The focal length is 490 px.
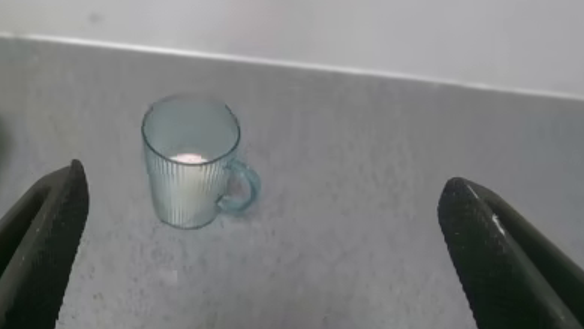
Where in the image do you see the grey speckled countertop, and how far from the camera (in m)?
(376, 308), 0.462 m

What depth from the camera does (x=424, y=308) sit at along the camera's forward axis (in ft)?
1.550

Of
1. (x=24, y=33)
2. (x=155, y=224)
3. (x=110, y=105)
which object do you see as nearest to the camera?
(x=155, y=224)

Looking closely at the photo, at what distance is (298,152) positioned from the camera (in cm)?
57.0

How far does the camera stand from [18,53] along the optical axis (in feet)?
1.929

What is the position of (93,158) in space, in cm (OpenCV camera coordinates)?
(-21.4, -0.7, 50.6)

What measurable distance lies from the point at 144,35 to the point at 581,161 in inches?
22.34

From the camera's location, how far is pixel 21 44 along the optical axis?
1.965ft

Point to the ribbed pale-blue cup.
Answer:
(189, 161)

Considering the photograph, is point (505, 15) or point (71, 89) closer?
point (71, 89)

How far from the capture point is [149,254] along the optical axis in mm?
447

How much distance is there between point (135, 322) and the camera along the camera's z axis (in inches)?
15.80

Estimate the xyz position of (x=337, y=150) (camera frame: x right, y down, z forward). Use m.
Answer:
(0.050, -0.015, 0.584)

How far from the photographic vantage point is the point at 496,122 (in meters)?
0.673

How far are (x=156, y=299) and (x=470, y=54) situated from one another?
0.507m

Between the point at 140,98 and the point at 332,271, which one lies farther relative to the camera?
the point at 140,98

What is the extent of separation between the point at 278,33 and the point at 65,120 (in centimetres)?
28.6

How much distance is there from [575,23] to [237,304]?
0.535 meters

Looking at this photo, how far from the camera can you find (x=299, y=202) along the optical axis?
1.722ft
